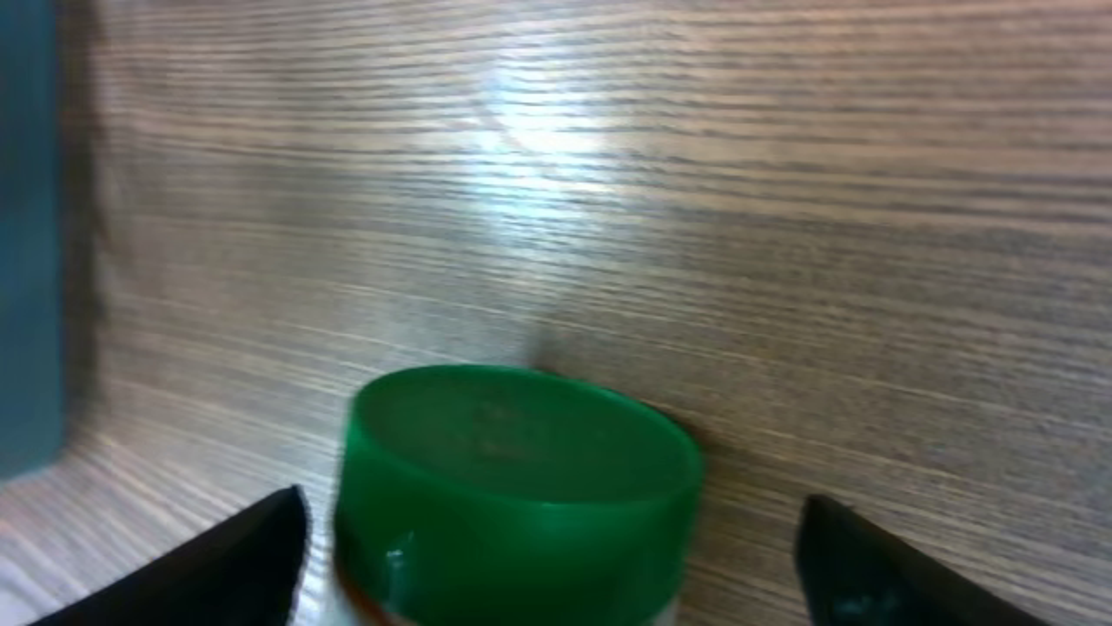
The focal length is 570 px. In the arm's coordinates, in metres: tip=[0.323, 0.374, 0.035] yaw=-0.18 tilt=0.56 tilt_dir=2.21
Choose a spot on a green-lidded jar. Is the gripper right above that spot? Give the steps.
Green-lidded jar: pixel (523, 479)
Spot straight below the gripper: (549, 518)
Gap right in the picture: about -0.001 m
Gap up in the picture: about 0.008 m
Picture right, in the arm's axes = (cos(yaw), sin(yaw)) = (cos(-0.18), sin(-0.18)) = (0.984, -0.179)
Picture up, in the arm's axes = (-sin(yaw), cos(yaw)) = (0.179, 0.984)
Move = gap right * picture right + gap up * picture up = -0.001 * (0.984, -0.179) + 0.008 * (0.179, 0.984) = (0.000, 0.008) m
Target = tip + move = (0.323, 0.374) + (0.000, 0.008) = (0.323, 0.382) m
Length of the move = sqrt(0.000^2 + 0.008^2) = 0.008 m
Lined up (within 0.02 m)? 0.008 < 0.02, so yes
